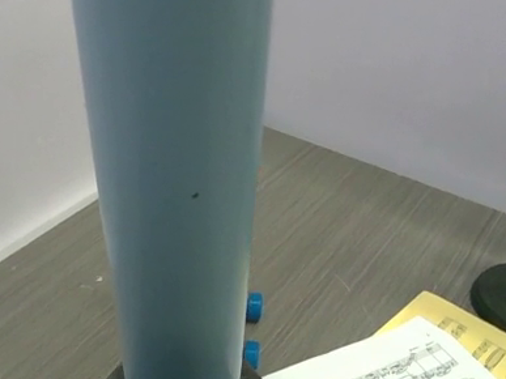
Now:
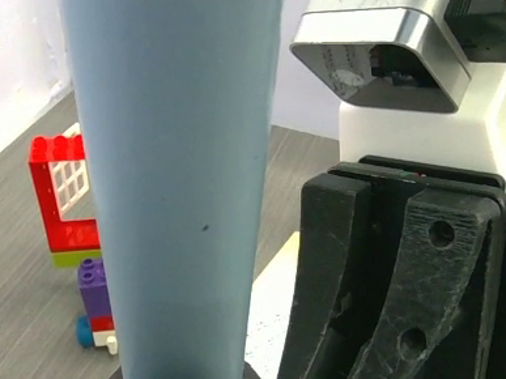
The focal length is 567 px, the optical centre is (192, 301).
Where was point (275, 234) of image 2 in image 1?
[401, 290]
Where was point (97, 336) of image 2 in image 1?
hidden
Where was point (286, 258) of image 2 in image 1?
[418, 319]
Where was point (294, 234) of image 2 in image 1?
[423, 293]
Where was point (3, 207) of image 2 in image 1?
hidden
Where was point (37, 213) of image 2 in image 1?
hidden
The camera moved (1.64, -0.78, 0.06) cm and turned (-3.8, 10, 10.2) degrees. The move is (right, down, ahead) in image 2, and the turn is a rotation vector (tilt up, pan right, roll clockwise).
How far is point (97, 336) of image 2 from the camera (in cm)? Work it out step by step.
Match in image 1: hidden, so can't triangulate
Depth by eye ≈ 49.2 cm
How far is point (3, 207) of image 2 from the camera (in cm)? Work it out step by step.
Match in image 1: hidden, so can't triangulate
Depth by eye ≈ 64.2 cm
